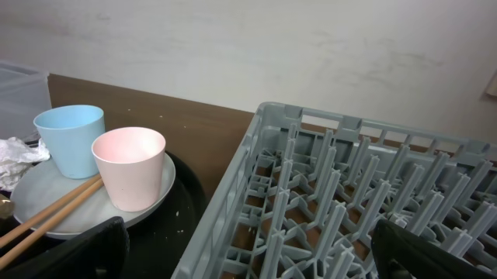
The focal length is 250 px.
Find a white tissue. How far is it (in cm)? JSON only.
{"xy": [18, 155], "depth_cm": 32.0}
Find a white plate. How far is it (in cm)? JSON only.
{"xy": [43, 185], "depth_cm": 32.5}
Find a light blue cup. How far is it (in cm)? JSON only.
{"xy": [74, 138], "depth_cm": 30.7}
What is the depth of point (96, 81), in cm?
71.2
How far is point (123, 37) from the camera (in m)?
0.632
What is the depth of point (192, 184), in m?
0.356
